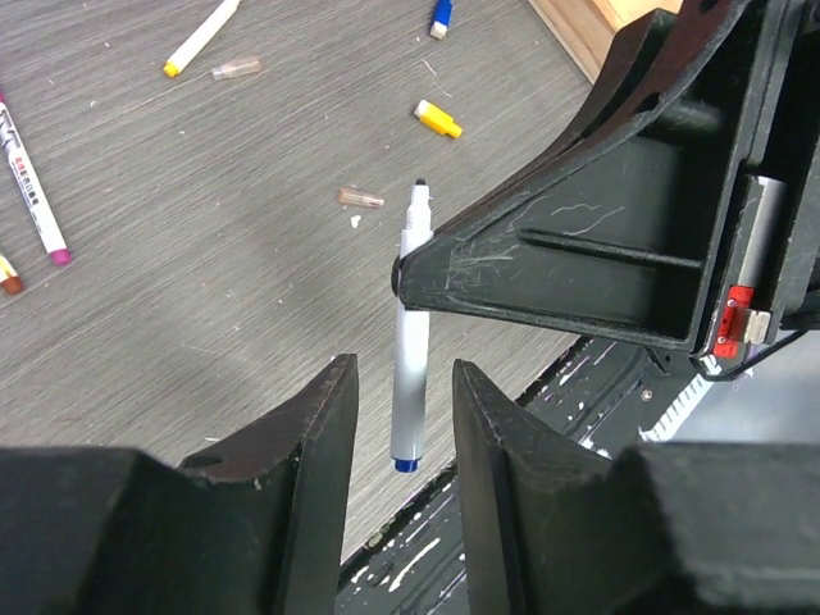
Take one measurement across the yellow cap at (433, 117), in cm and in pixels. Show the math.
Physical size ≈ 4.1 cm
Endpoints: (416, 107), (460, 134)
Size in pixels = sqrt((460 - 416)^2 + (134 - 107)^2) = 52 px
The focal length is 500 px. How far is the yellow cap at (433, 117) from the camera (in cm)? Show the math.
Distance from the camera = focal length * physical size / size in pixels = 500 * 4.1 / 52 = 39.4 cm
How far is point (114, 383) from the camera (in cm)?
30.4
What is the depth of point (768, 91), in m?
0.123
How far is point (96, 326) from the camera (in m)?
0.304
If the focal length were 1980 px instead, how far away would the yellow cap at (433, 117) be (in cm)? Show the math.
Distance from the camera = focal length * physical size / size in pixels = 1980 * 4.1 / 52 = 156.1 cm
